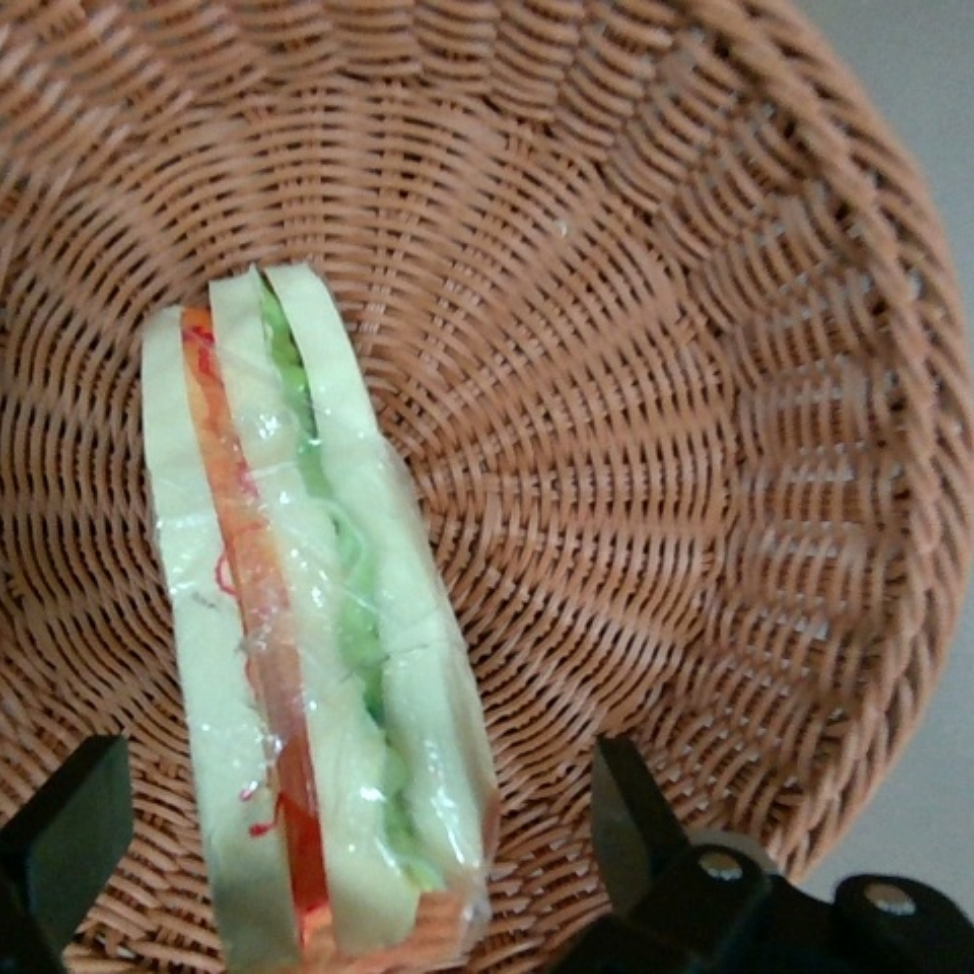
Does the basket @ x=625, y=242 appear on the left or right relative to the tool tip? right
How far do you have to raise or lower the gripper, in its own frame, to point straight at the basket? In centimetres, please. 11.1 up
Tell me whether the jaws would still fall short of the basket once pushed 3 centimetres along their axis. Write 1 for yes and 0 for no. 1
